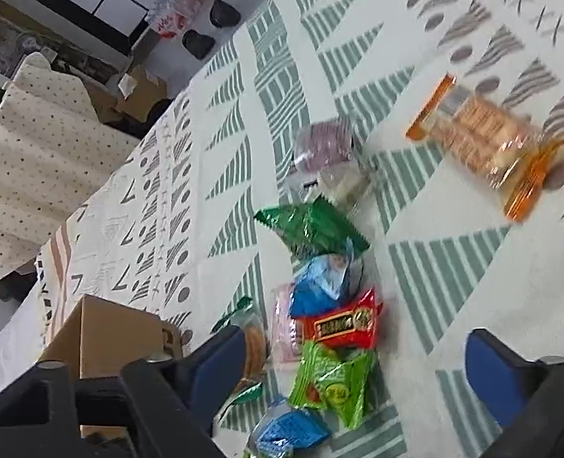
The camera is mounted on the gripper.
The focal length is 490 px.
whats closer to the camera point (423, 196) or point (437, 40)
point (423, 196)
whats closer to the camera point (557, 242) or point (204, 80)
point (557, 242)
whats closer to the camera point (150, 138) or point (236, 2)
point (150, 138)
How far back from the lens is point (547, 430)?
62mm
